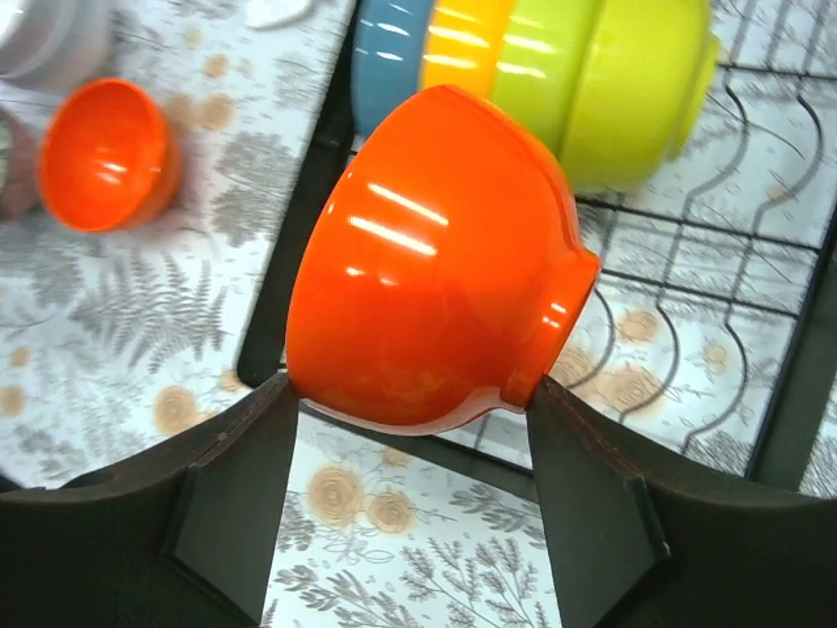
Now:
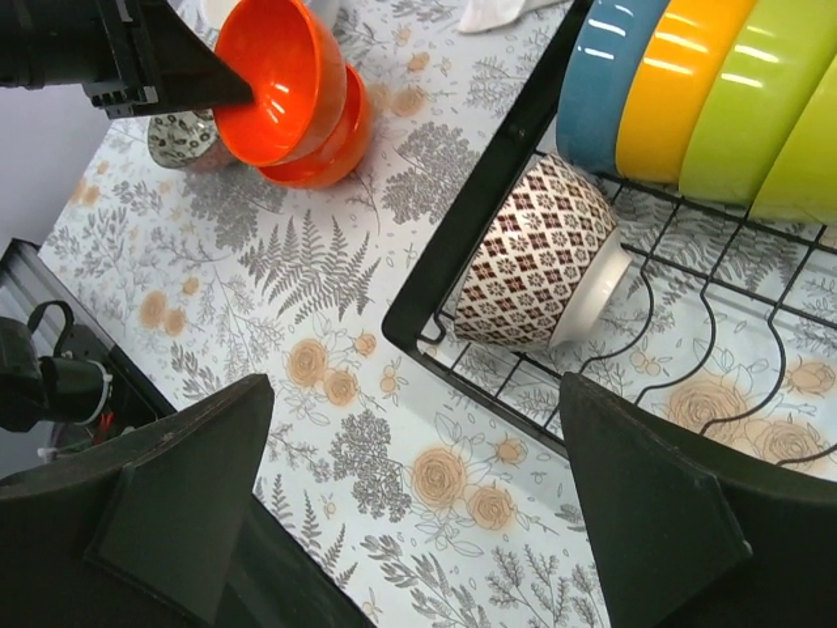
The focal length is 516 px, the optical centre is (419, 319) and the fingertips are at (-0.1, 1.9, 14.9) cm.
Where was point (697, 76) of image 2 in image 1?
[482, 70]
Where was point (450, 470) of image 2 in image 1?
[345, 486]
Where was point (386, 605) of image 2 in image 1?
out of view
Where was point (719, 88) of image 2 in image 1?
[502, 80]
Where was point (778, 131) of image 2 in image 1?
[563, 116]
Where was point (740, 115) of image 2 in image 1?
[528, 105]
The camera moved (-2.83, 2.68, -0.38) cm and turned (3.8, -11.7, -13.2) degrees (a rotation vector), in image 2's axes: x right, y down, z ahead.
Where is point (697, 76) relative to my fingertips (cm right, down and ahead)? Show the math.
Same point in image 1: (482, 70)
Lens distortion: small
Corrected for the turn = (482, 70) rotated by (-3.8, 11.7, 13.2) degrees = (643, 131)
Parallax in y = 131 - 76 = 55 px
Pixels from centre = 131 - 319 = -188 px
Depth = (focal length · move down - pixels from centre · move ahead) / parallax = (516 · 2.68 - (-188) · (-0.38)) / 55 = (1382.88 - 71.44) / 55 = 1311.44 / 55 = 23.8 cm
Right of the camera ≈ 13.1 cm
Down from the camera ≈ -11.4 cm
From the fingertips = (right, down, depth) - fingertips = (13.1, -11.4, 23.8) - (-0.1, 1.9, 14.9) = (13.2, -13.3, 8.9) cm
Is that point where the fingertips would close? no
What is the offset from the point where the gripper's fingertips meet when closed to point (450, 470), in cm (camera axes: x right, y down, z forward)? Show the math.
Same point in image 1: (345, 486)
Lens distortion: small
Corrected for the turn = (345, 486) rotated by (-3.8, 11.7, 13.2) degrees = (409, 512)
Parallax in y = 512 - 470 = 42 px
Pixels from centre = 512 - 319 = 193 px
Depth = (focal length · move down - pixels from centre · move ahead) / parallax = (516 · 2.68 - 193 · (-0.38)) / 42 = (1382.88 - (-73.34)) / 42 = 1456.22 / 42 = 34.7 cm
Right of the camera = (x - centre x) · depth / focal length = (450 - 419) · 34.7 / 516 = 2.1 cm
Down from the camera = (y - centre y) · depth / focal length = (470 - 319) · 34.7 / 516 = 10.2 cm
From the fingertips = (right, down, depth) - fingertips = (2.1, 10.2, 34.7) - (-0.1, 1.9, 14.9) = (2.2, 8.3, 19.8) cm
Is that point where the fingertips would close? no
